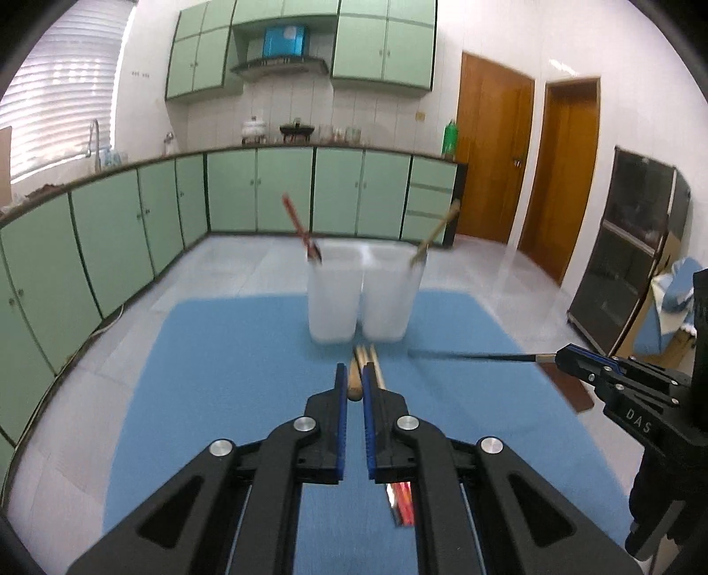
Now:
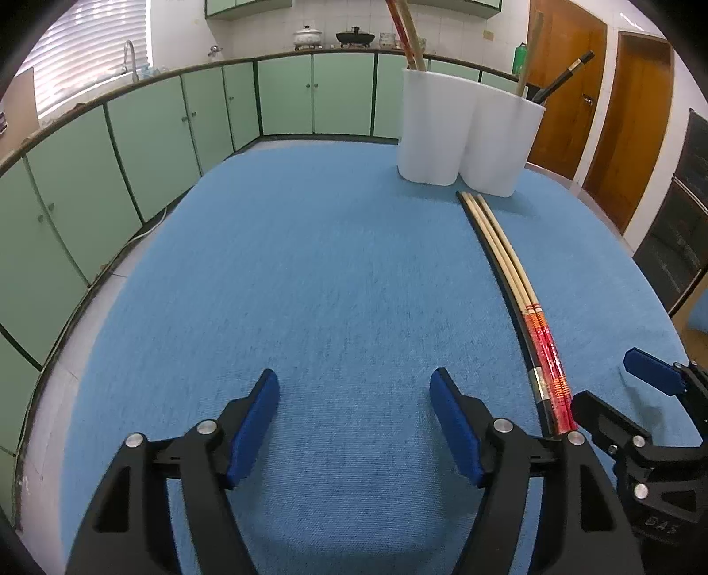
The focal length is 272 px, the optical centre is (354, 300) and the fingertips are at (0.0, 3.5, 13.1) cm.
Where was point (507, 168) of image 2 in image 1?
[397, 317]
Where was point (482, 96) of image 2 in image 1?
[369, 274]
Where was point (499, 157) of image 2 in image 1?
[389, 310]
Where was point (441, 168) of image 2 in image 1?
[340, 329]
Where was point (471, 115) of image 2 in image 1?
[361, 289]
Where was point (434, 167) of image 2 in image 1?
[334, 329]
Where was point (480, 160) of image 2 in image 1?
[373, 316]
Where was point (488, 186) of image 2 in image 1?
[381, 335]
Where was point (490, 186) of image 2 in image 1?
[382, 334]
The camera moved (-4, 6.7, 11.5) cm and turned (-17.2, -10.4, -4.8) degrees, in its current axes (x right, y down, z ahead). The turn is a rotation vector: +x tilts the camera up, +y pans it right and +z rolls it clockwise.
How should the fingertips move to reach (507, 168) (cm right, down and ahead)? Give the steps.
Match in image 1: (397, 317)
Lens distortion: too large to triangulate
Depth ≈ 23.4 cm
Right of the camera ≈ 16.5 cm
Down from the camera ≈ -14.3 cm
Offset = (right, down, depth) − fingertips = (16.5, -14.3, 23.4) − (0.0, 3.5, 13.1) = (16.5, -17.8, 10.3) cm
Between the fingers? no
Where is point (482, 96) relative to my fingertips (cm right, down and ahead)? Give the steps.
Match in image 1: (369, 274)
Lens distortion: too large to triangulate
Depth ≈ 17.7 cm
Right of the camera ≈ 11.9 cm
Down from the camera ≈ -19.0 cm
Offset = (right, down, depth) − fingertips = (11.9, -19.0, 17.7) − (0.0, 3.5, 13.1) = (11.9, -22.5, 4.6) cm
Between the fingers? no
